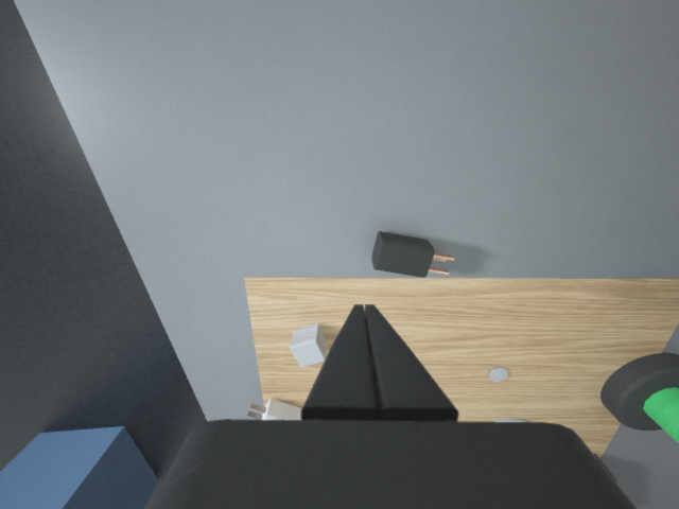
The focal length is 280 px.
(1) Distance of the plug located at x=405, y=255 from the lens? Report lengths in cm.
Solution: 21.1
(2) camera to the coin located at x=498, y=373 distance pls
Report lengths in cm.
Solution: 28.9
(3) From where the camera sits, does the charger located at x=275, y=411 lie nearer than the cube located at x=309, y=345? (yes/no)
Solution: No
